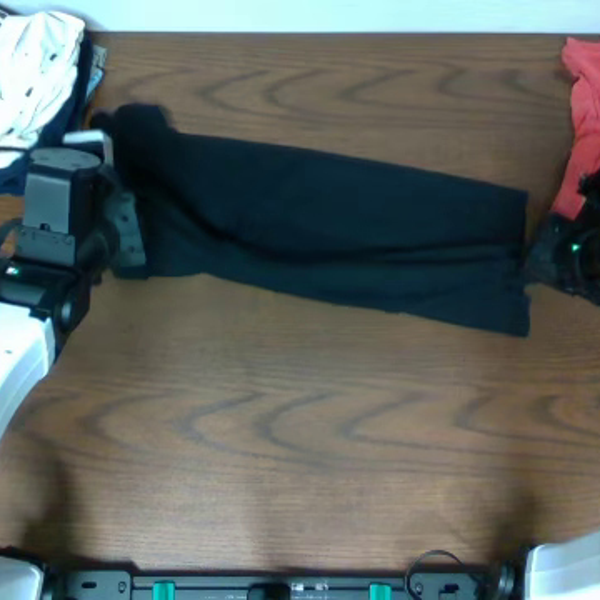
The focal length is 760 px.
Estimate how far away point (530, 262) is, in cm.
78.3
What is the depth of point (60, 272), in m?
0.585
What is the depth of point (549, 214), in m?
0.781
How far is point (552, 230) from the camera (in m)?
0.782
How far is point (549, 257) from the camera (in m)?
0.784
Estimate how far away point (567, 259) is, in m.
0.754
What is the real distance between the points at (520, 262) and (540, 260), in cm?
1.9
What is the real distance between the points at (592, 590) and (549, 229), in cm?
36.6
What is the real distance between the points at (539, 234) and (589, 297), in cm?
8.5
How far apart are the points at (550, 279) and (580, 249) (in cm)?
6.0
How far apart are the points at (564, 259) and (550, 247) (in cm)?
2.7
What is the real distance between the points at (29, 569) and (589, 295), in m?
0.614
